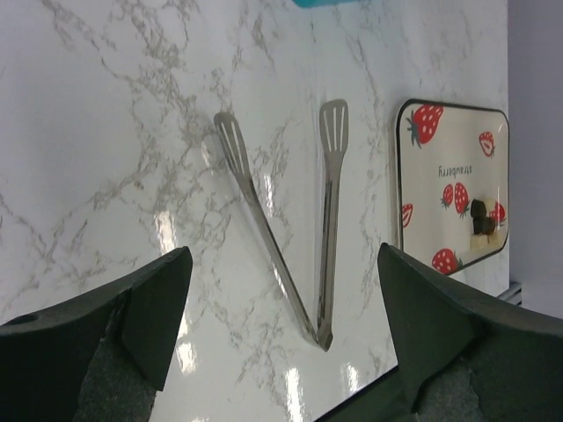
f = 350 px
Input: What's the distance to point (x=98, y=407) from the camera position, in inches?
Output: That's 3.1 in.
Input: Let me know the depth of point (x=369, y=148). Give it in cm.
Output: It's 43.6 cm away.
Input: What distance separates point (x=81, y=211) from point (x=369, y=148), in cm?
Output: Straight line: 32.6 cm.
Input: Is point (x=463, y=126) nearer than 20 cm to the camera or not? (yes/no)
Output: no
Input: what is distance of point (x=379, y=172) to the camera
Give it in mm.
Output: Maybe 452 mm.
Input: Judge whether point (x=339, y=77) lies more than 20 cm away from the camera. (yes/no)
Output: yes
